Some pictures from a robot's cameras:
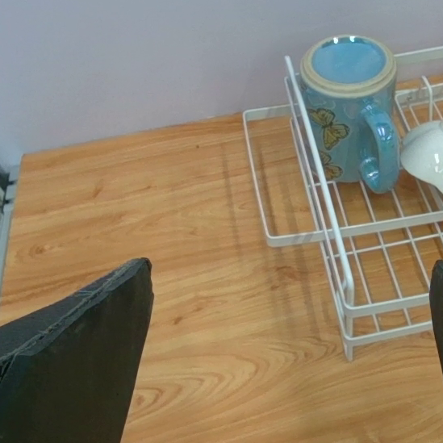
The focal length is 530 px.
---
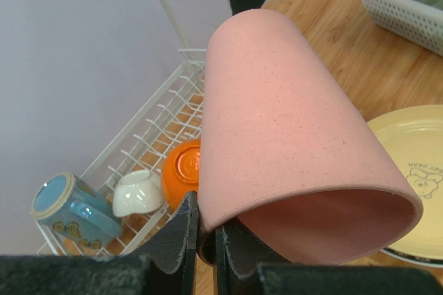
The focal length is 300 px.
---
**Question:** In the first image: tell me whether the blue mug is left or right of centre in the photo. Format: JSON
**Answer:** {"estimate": "right"}

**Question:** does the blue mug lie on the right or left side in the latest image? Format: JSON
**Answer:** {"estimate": "left"}

